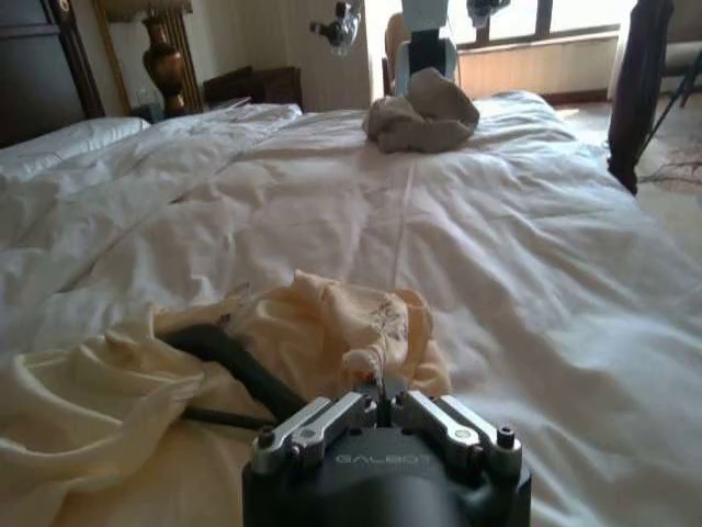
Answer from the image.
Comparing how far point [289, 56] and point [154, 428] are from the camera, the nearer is point [154, 428].
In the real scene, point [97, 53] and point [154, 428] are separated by 2.100 m, point to point.
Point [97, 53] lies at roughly 1.831 m from the camera.
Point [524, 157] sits 0.818 m from the camera.
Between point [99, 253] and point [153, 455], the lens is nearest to point [153, 455].
